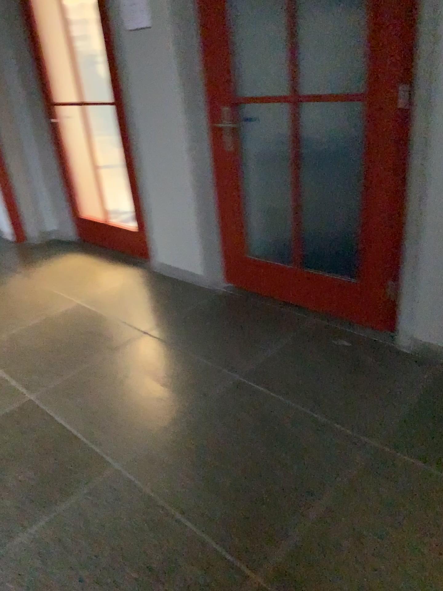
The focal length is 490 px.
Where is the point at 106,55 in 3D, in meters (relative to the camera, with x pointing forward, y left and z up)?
(3.08, 0.71, 1.46)

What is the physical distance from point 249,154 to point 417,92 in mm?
1402

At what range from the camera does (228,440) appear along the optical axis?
6.25 feet

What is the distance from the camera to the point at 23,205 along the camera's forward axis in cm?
418

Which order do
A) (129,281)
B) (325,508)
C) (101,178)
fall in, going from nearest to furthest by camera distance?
(325,508), (129,281), (101,178)

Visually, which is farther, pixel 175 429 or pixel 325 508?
pixel 175 429

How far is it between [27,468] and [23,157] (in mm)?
2932

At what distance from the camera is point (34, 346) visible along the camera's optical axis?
2.71 m

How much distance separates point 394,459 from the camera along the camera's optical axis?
5.71ft

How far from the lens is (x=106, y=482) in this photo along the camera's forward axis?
69.9 inches

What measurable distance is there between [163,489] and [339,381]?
897mm

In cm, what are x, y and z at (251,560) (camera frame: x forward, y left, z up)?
(145, -9, -80)

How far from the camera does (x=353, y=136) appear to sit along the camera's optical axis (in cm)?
221

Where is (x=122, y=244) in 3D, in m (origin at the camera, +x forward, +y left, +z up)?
(3.79, 0.76, 0.34)

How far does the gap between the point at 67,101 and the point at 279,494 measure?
3.21 m

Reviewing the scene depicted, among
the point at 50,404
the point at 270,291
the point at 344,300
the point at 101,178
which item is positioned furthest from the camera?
the point at 101,178

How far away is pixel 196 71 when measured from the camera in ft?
8.55

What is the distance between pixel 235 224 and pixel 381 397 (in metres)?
1.32

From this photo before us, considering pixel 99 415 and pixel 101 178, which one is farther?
pixel 101 178

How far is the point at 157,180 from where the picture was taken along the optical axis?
316 cm

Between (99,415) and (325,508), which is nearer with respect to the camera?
(325,508)

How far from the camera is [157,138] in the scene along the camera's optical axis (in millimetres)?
3002

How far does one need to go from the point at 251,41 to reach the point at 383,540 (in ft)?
7.35
